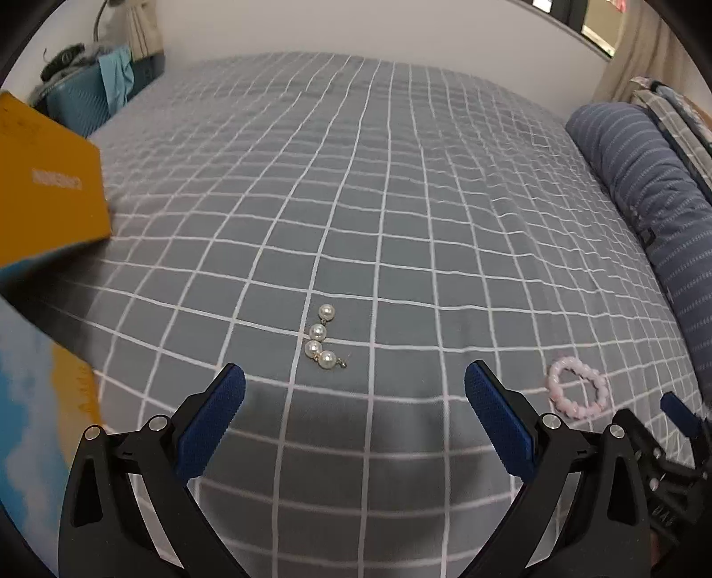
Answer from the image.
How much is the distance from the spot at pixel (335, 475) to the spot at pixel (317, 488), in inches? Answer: 0.5 inches
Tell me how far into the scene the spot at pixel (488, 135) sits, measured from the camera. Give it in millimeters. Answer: 476 millimeters
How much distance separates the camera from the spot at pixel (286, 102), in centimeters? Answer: 45.9 centimeters
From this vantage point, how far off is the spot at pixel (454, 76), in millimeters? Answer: 594 millimeters
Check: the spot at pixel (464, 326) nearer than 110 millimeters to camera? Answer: no
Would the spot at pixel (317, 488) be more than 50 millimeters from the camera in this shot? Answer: yes
